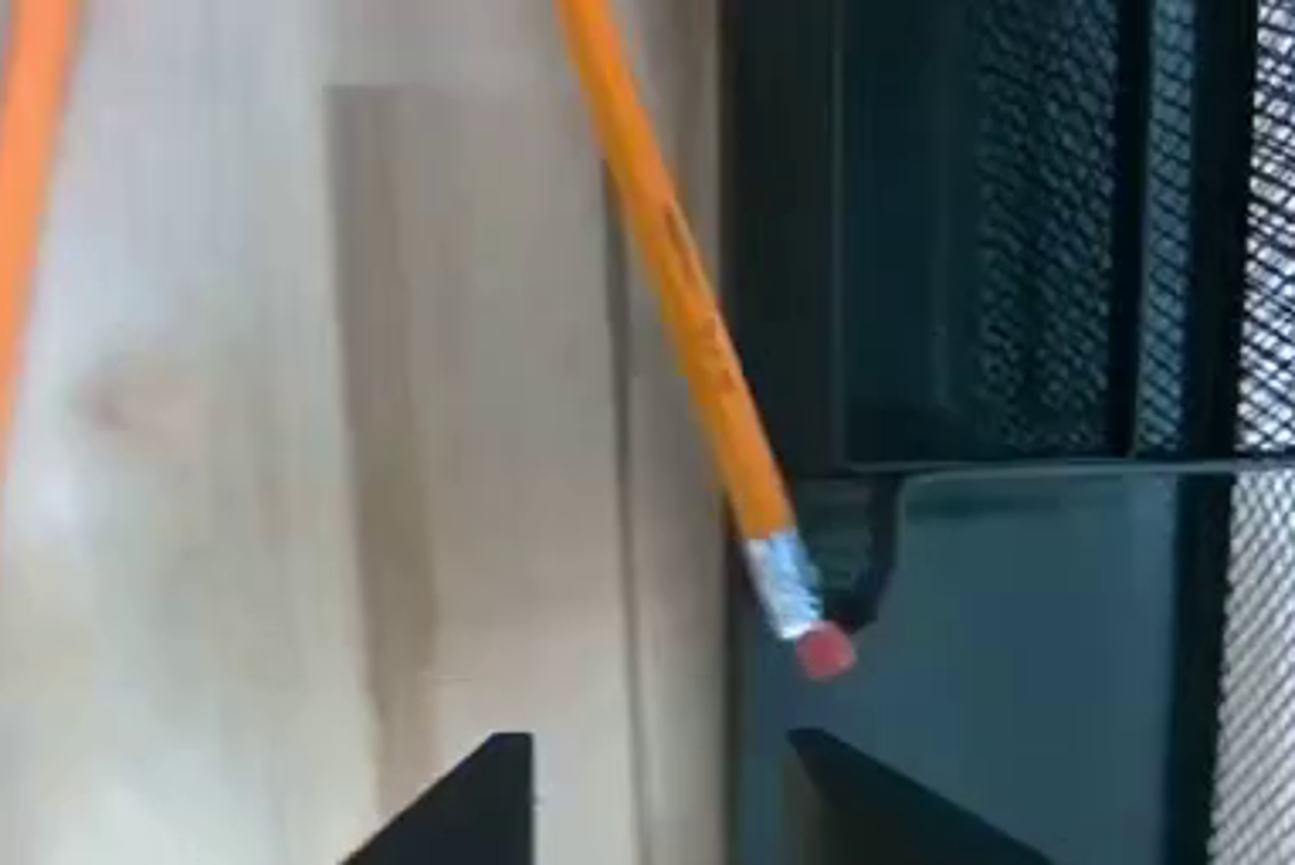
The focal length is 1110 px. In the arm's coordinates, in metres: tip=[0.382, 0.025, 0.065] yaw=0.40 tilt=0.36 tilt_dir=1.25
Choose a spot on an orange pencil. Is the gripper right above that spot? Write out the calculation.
Orange pencil: pixel (686, 317)
Where the gripper would land: (527, 672)
Error right in the picture ≈ 0.023 m
Error up in the picture ≈ 0.057 m
Picture right, in the arm's axes = (cos(yaw), sin(yaw)) = (cos(0.40), sin(0.40)) = (0.921, 0.389)
Picture up, in the arm's axes = (-sin(yaw), cos(yaw)) = (-0.389, 0.921)
Move = error right * picture right + error up * picture up = 0.023 * (0.921, 0.389) + 0.057 * (-0.389, 0.921) = (-0.001, 0.061) m
New position = tip + move = (0.382, 0.025) + (-0.001, 0.061) = (0.381, 0.086) m
Distance to move = sqrt((-0.001)^2 + 0.061^2) = 0.061 m
Lined up (within 0.02 m)? 0.061 >= 0.02, so no
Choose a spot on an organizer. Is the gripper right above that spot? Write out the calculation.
Organizer: pixel (1191, 235)
Where the gripper would land: (527, 672)
Error right in the picture ≈ 0.130 m
Error up in the picture ≈ 0.080 m
Picture right, in the arm's axes = (cos(yaw), sin(yaw)) = (cos(0.40), sin(0.40)) = (0.921, 0.389)
Picture up, in the arm's axes = (-sin(yaw), cos(yaw)) = (-0.389, 0.921)
Move = error right * picture right + error up * picture up = 0.130 * (0.921, 0.389) + 0.080 * (-0.389, 0.921) = (0.089, 0.124) m
New position = tip + move = (0.382, 0.025) + (0.089, 0.124) = (0.471, 0.149) m
Distance to move = sqrt(0.089^2 + 0.124^2) = 0.153 m
Lined up (within 0.02 m)? 0.153 >= 0.02, so no
